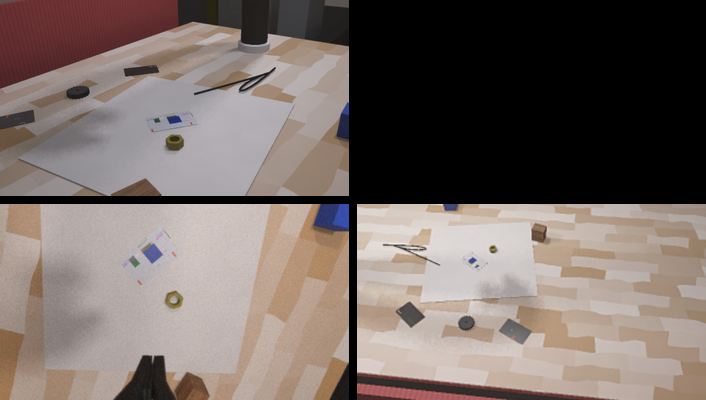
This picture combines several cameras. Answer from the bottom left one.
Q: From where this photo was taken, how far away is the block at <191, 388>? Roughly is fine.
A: 41 cm or so.
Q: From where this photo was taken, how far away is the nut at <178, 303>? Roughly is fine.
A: 41 cm or so.
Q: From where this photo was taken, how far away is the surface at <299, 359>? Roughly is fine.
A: 49 cm or so.
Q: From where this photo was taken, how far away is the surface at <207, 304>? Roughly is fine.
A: 42 cm or so.
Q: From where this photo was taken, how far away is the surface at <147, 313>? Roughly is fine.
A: 41 cm or so.
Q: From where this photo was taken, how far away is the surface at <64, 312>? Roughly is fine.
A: 39 cm or so.
